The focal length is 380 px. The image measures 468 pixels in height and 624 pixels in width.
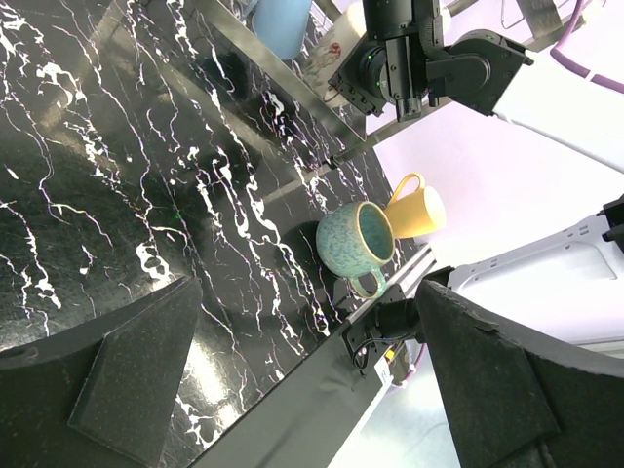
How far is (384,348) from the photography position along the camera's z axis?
0.603 m

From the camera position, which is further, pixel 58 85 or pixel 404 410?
pixel 404 410

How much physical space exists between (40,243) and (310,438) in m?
0.348

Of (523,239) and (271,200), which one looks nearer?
(271,200)

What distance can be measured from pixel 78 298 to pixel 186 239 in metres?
0.122

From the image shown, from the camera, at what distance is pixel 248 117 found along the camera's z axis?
54.4 cm

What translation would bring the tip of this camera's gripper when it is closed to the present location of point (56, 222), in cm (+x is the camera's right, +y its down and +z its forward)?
(-21.6, -3.2, 17.0)

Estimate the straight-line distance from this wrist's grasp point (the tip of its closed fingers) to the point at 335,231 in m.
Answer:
0.379

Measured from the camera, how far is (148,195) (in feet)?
1.282

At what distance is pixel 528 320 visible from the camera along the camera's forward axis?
832 mm

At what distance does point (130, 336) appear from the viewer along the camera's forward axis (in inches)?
3.60

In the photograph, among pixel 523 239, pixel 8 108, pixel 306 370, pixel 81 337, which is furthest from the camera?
pixel 523 239

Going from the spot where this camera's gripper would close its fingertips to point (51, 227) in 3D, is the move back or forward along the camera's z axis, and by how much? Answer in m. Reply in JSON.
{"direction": "forward", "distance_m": 0.166}

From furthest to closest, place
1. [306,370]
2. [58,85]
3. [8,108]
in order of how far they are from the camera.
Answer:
[306,370] → [58,85] → [8,108]

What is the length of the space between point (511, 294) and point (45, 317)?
48.3 centimetres

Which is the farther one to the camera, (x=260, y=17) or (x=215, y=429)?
(x=260, y=17)

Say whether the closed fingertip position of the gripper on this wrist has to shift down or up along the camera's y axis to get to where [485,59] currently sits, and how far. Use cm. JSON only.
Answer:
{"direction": "up", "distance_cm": 17.7}

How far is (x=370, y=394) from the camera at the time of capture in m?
0.552

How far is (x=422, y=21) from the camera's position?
34.8cm

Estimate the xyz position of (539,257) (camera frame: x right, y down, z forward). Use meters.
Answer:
(0.257, 0.023, 0.428)

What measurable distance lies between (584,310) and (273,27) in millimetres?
789

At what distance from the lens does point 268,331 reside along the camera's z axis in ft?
1.484

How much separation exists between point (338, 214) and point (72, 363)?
475 mm

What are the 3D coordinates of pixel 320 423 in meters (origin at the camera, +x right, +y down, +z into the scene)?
(0.008, 0.228, 0.464)

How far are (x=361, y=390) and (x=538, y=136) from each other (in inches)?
21.77

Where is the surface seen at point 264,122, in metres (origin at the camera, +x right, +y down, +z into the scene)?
(-0.073, -0.172, 0.567)

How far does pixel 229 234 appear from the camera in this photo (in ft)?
1.487
